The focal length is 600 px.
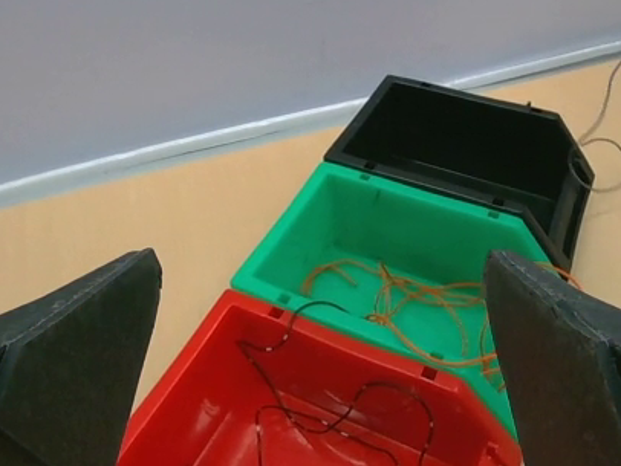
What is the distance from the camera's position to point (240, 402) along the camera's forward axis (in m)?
0.364

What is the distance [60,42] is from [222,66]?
13.3 cm

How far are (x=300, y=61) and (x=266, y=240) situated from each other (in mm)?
252

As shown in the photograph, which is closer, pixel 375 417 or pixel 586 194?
pixel 375 417

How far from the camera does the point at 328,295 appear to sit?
0.423 metres

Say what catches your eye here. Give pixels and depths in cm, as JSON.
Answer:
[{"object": "red bin", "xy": [205, 390], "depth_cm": 33.2}]

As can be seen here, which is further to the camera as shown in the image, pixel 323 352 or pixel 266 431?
pixel 266 431

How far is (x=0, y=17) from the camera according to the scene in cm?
44.1

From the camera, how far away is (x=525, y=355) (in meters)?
0.120

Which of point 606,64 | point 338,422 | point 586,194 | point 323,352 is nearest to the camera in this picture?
point 323,352

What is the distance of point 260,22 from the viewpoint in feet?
1.678

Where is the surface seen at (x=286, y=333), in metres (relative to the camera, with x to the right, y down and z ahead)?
(-0.012, 0.052, 0.315)

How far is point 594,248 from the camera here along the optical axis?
1.465 ft

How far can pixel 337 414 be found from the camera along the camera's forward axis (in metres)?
0.356

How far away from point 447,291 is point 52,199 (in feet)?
1.118

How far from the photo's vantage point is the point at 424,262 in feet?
1.344

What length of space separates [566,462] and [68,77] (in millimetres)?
489

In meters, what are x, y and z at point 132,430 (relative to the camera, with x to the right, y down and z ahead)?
(-0.083, 0.092, 0.289)
